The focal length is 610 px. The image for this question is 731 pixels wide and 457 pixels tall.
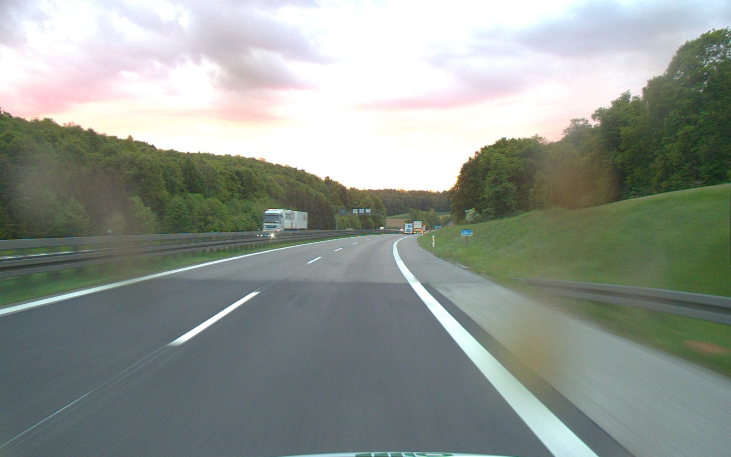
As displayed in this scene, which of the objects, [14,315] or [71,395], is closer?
[71,395]

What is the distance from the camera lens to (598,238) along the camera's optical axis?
19.3m

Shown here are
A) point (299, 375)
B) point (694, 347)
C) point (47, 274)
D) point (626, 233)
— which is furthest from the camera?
point (626, 233)

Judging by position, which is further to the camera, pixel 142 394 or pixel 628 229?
pixel 628 229

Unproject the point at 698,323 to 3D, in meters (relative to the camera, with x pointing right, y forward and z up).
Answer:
(4.38, 8.25, -1.26)

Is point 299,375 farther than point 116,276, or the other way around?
point 116,276

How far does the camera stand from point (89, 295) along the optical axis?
542 inches

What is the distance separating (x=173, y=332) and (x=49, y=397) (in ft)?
11.5

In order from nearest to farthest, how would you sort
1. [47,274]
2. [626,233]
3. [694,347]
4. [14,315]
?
[694,347], [14,315], [47,274], [626,233]

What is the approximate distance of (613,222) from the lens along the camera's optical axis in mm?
20462

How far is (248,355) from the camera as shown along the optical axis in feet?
24.6

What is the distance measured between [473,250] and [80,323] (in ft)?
74.2

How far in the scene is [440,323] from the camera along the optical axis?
10.2 m

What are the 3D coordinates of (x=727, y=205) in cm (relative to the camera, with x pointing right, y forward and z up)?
(889, 1535, 45)

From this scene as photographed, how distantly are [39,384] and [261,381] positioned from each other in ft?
7.14

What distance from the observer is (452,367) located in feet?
23.0

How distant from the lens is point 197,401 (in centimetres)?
554

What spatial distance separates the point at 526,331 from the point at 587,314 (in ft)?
6.47

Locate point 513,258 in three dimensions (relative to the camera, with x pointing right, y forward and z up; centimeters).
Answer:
(508, 2195, -116)

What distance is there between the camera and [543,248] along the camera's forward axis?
23.2 metres

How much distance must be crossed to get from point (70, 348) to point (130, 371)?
73.7 inches

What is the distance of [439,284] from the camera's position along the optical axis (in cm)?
1714

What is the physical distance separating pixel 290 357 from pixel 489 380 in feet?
8.09
